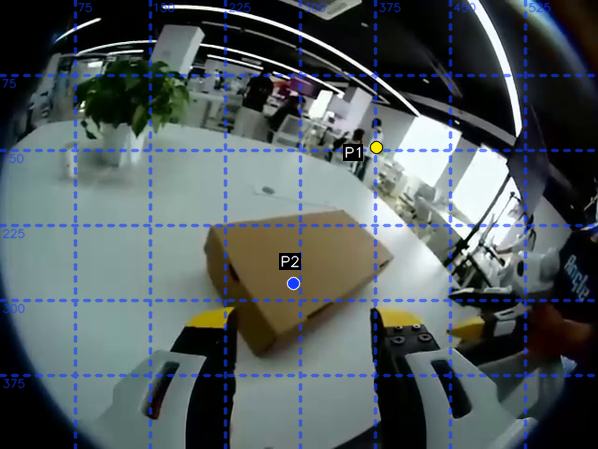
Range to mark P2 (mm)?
About 212 millimetres.
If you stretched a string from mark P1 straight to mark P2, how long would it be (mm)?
About 3933 millimetres.
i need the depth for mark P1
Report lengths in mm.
About 3535 millimetres.
